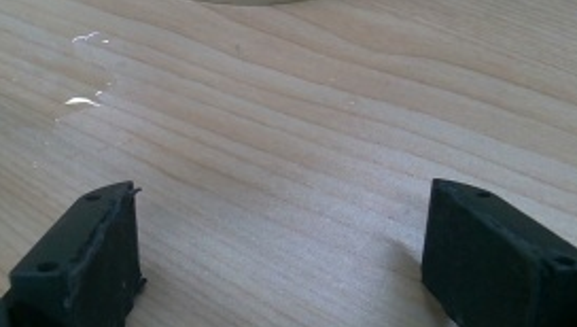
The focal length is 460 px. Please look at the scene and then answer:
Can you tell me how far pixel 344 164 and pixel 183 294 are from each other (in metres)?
0.053

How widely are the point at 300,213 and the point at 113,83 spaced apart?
0.219 ft

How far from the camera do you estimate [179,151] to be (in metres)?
0.121

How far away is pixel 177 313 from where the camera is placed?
0.324ft

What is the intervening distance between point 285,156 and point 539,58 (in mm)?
88

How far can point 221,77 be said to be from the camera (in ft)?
0.446

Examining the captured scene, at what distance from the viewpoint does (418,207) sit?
119mm

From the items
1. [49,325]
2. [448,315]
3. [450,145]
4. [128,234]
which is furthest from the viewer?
[450,145]

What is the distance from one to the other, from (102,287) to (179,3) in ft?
0.363

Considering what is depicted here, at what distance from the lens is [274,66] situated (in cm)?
14.0

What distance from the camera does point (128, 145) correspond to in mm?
121

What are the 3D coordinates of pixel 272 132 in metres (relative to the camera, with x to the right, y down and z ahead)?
(-0.005, -0.008, 0.127)

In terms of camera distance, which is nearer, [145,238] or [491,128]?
[145,238]

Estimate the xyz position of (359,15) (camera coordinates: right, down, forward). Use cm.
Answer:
(2.3, -4.8, 15.4)

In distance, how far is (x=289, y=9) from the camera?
15.4cm

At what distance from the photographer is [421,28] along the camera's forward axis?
0.153 m

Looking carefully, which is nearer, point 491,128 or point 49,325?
point 49,325

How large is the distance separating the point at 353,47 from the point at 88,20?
85 mm

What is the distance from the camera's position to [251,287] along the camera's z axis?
0.104m

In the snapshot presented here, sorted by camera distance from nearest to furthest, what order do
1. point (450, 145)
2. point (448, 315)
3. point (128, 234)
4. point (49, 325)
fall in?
1. point (49, 325)
2. point (128, 234)
3. point (448, 315)
4. point (450, 145)

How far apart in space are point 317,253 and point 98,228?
0.055m

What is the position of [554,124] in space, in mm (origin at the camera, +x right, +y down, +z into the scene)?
(74, -11, 136)

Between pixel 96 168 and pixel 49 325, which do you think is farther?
pixel 96 168
